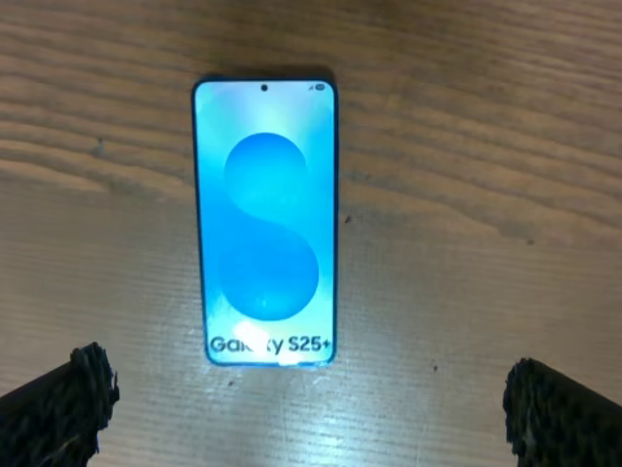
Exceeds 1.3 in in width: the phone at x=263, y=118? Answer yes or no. yes
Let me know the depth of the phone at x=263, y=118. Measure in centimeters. approximately 21.4 cm
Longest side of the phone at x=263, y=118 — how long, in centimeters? approximately 15.4 cm
